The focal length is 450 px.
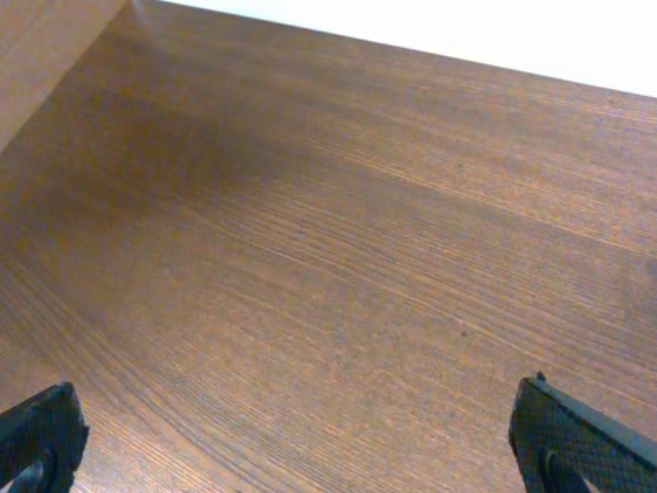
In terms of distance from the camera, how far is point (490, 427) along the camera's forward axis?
302 mm

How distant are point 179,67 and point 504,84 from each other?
349 mm

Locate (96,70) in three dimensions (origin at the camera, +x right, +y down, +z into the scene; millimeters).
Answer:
(-284, -215, 525)

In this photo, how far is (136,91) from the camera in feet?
1.633

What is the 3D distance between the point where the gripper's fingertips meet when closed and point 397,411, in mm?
241

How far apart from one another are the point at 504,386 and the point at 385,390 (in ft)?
0.266

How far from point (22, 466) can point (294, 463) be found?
0.869 ft

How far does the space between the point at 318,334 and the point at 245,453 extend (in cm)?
10.1

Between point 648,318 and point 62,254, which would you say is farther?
point 62,254

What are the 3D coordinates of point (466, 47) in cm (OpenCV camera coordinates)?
(13.3, -19.3, 43.9)

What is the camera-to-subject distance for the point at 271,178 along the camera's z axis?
416mm

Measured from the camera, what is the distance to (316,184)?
406 mm

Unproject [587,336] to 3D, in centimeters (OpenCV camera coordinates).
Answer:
(18.0, 6.2, 31.9)

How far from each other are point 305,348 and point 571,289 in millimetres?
200

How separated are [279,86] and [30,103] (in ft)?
1.003

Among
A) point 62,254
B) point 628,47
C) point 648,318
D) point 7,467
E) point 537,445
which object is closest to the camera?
point 7,467

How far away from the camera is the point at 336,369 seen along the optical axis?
333mm

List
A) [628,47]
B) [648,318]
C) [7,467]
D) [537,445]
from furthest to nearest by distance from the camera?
[628,47]
[648,318]
[537,445]
[7,467]

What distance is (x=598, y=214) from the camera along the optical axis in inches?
14.01

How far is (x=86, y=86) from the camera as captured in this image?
51.5cm

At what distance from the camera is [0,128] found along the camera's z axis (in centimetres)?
48.0

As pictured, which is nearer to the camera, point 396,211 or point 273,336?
point 273,336

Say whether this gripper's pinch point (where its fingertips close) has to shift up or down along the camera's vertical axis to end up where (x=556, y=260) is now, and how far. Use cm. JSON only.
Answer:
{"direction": "up", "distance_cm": 2.3}

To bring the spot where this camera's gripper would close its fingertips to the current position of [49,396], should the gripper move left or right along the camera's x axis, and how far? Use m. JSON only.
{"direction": "left", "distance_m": 0.047}

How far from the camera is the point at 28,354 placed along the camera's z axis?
0.373 metres

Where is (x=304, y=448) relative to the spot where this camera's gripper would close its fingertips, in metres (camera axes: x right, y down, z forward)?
(-0.010, 0.109, 0.217)
